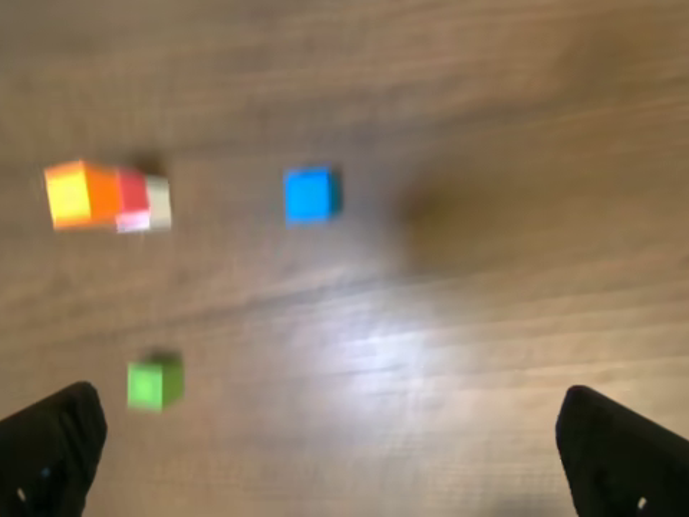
camera depth of the green cube: 301 mm
blue cube position in the image: (310, 194)
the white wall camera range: not in frame
